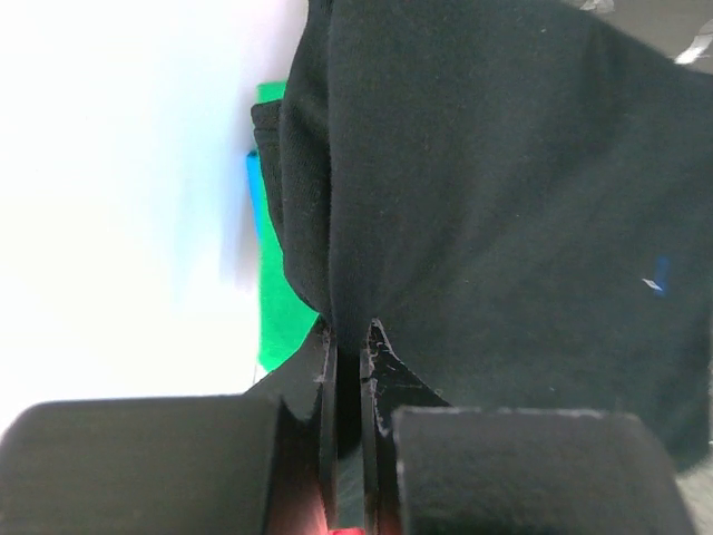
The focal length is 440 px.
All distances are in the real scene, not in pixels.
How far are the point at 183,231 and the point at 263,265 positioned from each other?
6.3 cm

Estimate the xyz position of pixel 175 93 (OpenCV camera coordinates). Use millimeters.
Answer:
(-102, -99, 240)

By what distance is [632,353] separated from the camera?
28.4 cm

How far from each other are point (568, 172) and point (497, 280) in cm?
7.8

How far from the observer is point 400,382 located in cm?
8.7

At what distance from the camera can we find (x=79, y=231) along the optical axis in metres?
0.21

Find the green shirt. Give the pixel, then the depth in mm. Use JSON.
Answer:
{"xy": [285, 301], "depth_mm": 309}

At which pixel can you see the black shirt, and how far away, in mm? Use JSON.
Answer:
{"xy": [502, 200], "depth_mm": 249}

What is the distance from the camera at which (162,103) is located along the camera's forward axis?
232mm

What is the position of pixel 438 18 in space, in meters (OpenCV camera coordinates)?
(0.036, -0.113, 0.193)

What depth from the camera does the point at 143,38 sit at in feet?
0.70

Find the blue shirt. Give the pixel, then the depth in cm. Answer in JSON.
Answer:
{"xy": [255, 200], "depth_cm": 32.0}

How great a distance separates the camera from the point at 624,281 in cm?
28.0

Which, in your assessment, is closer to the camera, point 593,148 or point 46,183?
point 46,183

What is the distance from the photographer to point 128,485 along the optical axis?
3.3 centimetres

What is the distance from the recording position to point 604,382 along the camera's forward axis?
27.8cm

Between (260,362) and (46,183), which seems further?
(260,362)

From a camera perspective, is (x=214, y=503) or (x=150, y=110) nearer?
(x=214, y=503)

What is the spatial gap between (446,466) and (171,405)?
0.92 inches

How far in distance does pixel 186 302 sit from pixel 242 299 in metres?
0.07
